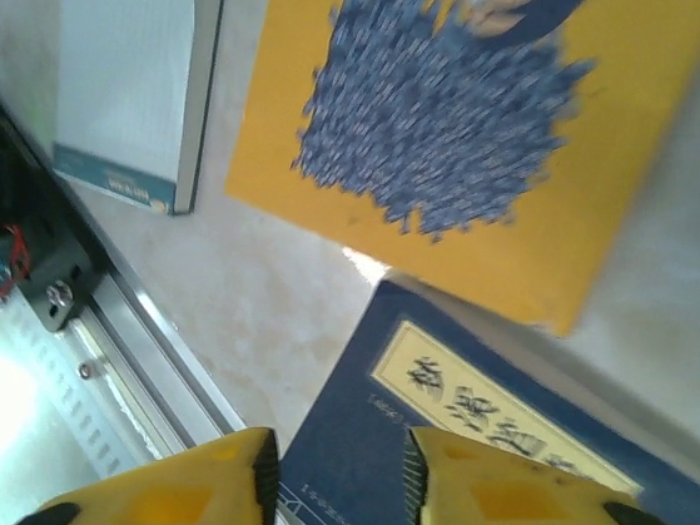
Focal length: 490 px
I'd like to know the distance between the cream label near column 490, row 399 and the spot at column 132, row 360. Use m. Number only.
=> 0.204
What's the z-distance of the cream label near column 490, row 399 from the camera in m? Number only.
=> 0.173
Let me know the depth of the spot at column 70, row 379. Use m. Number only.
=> 0.306
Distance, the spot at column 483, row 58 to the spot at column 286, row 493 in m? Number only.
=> 0.198
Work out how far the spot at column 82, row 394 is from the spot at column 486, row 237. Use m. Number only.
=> 0.270
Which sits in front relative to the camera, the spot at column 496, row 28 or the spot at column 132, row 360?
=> spot at column 496, row 28
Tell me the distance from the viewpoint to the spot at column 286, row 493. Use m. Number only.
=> 0.225
